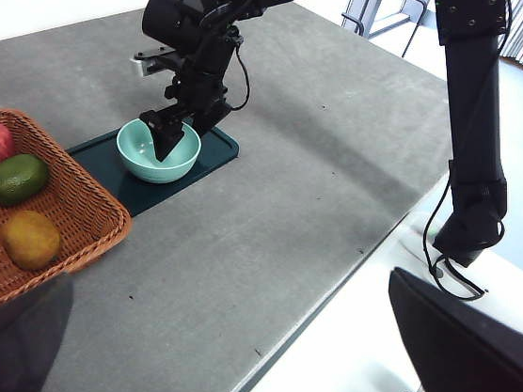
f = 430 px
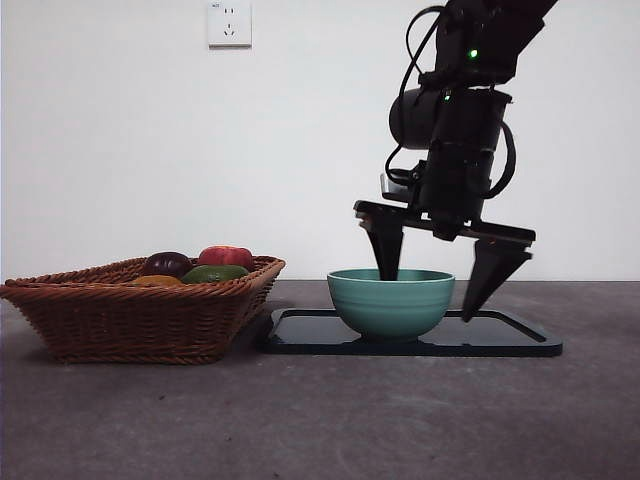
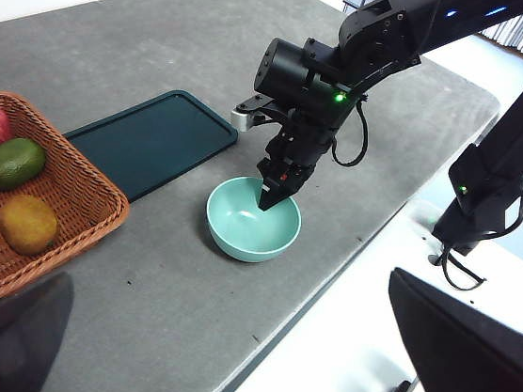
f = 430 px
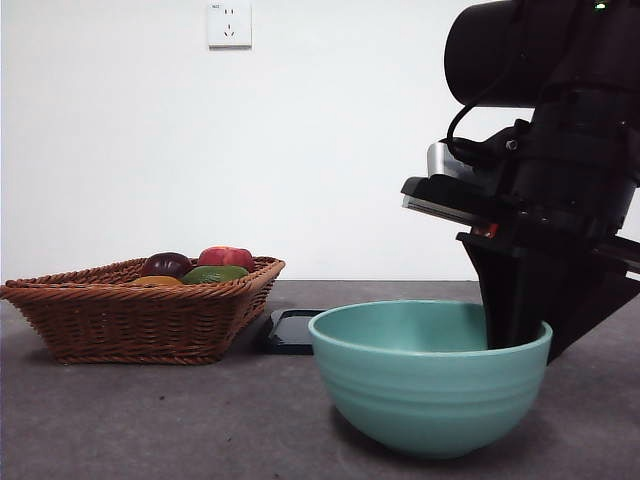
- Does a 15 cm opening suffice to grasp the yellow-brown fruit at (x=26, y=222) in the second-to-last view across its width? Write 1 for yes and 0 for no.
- 1
